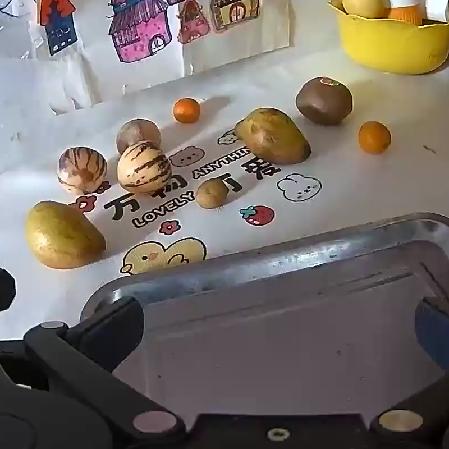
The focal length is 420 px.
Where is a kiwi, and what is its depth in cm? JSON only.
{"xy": [325, 100], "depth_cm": 46.4}
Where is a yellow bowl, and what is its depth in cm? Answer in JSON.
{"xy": [384, 45], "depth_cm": 53.7}
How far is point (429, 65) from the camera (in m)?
0.564
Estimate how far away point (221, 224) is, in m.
0.367
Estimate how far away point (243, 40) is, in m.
0.569
